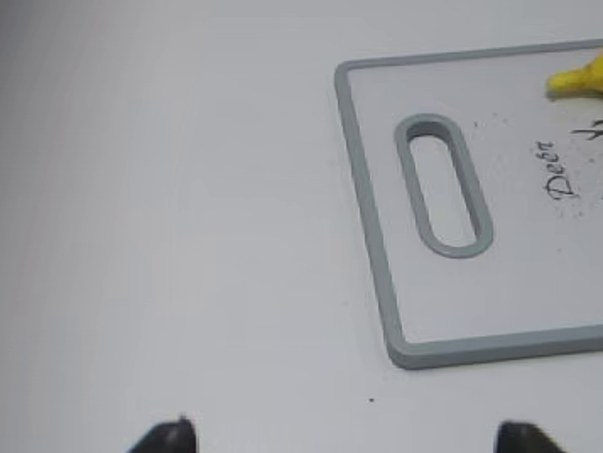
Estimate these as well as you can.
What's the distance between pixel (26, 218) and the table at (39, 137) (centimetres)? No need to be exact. I get 6 centimeters.
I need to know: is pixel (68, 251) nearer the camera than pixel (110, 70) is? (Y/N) Y.
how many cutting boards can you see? just one
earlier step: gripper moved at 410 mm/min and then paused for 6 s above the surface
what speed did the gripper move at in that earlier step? 410 mm/min
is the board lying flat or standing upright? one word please flat
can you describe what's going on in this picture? a white board with a grey rim and a grey-edged handle slot lies on a plain white surface, running off the right side of the view. it has some dark handwriting on it, and part of something yellow shows at the right edge. two dark gripper tips poke in at the bottom.
